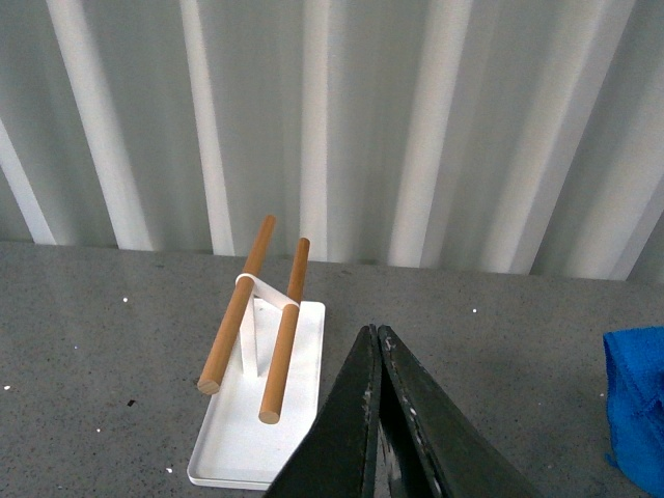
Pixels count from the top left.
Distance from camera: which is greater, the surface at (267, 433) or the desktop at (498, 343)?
The desktop at (498, 343).
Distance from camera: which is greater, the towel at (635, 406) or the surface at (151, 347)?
The surface at (151, 347).
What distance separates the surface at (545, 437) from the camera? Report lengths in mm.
411 millimetres.
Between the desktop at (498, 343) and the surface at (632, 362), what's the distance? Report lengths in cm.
21.7 centimetres.
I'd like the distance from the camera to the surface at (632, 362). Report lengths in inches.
12.2 inches.
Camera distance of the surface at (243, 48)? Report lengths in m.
0.509 metres.
